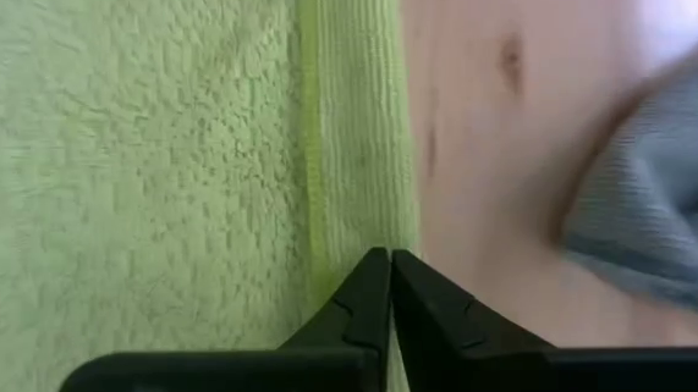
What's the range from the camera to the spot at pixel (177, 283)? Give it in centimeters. About 11.2 cm.
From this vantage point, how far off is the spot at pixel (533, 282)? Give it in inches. I'd estimate 4.7 in.
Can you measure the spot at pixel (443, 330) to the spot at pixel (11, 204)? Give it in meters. That's roughly 0.121 m.
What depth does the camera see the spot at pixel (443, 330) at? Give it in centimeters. Depth: 6.4 cm.
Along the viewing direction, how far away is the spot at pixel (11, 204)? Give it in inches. About 4.4 in from the camera.
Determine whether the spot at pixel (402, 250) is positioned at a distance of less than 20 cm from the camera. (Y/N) Y.
